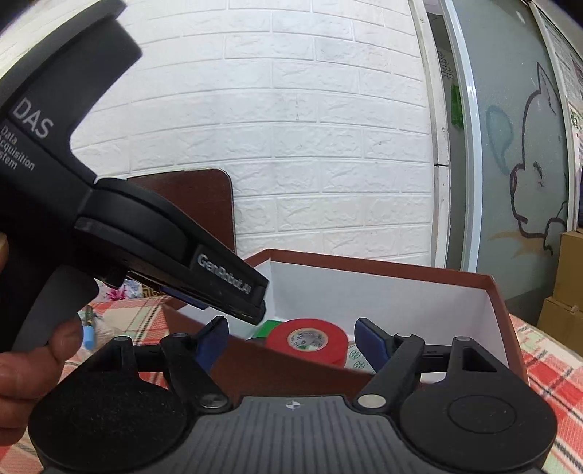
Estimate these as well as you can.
Query: Which is nearer to the camera, would you say: the red roll at (306, 341) or pixel (354, 306)?
Result: Of the red roll at (306, 341) and pixel (354, 306), the one in front from the camera's view is the red roll at (306, 341).
Query: If I'm looking through this camera, how far away is pixel (419, 176)?
Result: Relative to the camera, pixel (419, 176) sits at a depth of 566 mm.
Query: Depth reading at pixel (399, 128)?
Result: In this image, the depth of pixel (399, 128) is roughly 529 mm.
Query: camera distance: pixel (166, 354) less than pixel (470, 81)? Write 1 for yes and 0 for no.
Result: 1
Query: Can you measure the red roll at (306, 341) to pixel (166, 122)?
Result: The distance of the red roll at (306, 341) from pixel (166, 122) is about 467 mm.
Query: Estimate the distance between the camera and pixel (166, 122).
Result: From where the picture was taken, pixel (166, 122) is about 429 mm away.
Query: Taking depth into account, what's the distance between pixel (354, 306) and pixel (419, 176)?
Result: Measured point to point, pixel (354, 306) and pixel (419, 176) are 419 mm apart.
Query: How far is pixel (273, 255) from where the picture was taken?
Result: The depth of pixel (273, 255) is 347 mm.
